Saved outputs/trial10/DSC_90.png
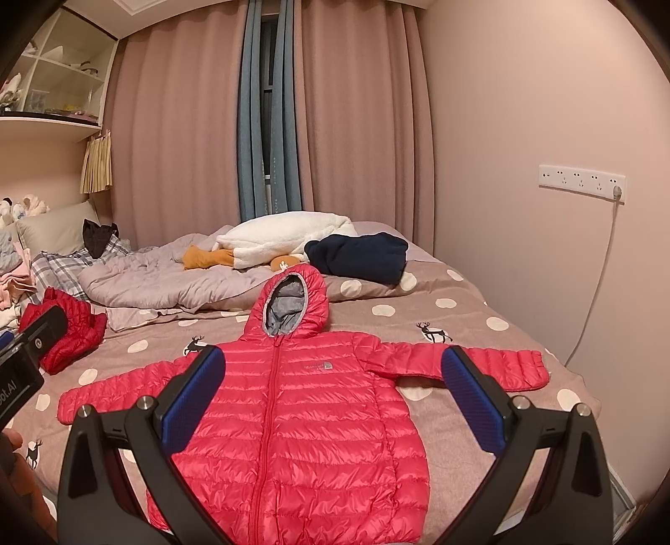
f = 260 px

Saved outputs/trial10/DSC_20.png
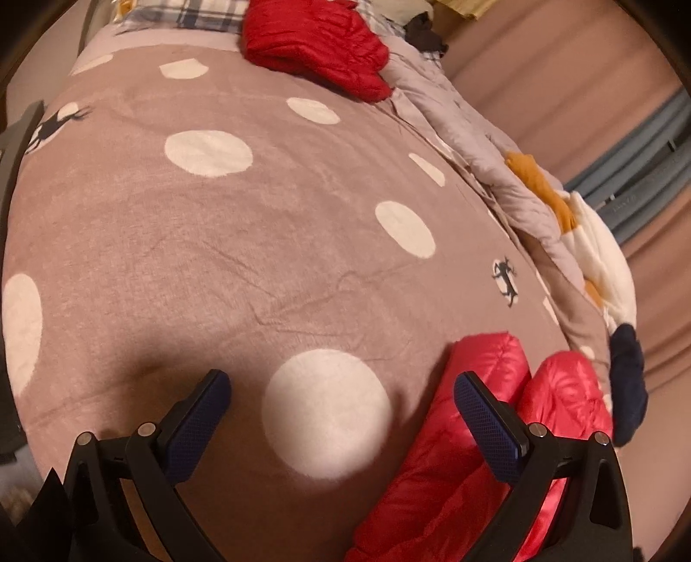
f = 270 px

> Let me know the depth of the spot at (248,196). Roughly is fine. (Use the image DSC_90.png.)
Somewhere near 1382 millimetres.
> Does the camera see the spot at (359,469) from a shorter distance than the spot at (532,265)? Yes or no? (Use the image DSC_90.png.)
yes
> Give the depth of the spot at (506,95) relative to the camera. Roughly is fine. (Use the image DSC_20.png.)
About 829 millimetres.
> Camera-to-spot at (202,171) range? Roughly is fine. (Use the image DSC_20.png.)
I'd estimate 138 millimetres.
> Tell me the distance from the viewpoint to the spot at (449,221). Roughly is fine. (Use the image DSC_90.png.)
Roughly 1436 millimetres.
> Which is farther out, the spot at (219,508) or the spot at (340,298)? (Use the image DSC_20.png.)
I think the spot at (340,298).
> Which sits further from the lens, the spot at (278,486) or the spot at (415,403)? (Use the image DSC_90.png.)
The spot at (415,403) sits farther back.
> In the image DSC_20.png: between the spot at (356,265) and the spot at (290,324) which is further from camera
The spot at (356,265) sits farther back.
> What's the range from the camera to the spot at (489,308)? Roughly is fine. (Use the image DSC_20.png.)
Looks like 244 millimetres.
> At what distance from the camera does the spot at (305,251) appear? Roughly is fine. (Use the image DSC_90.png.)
Looks like 825 millimetres.
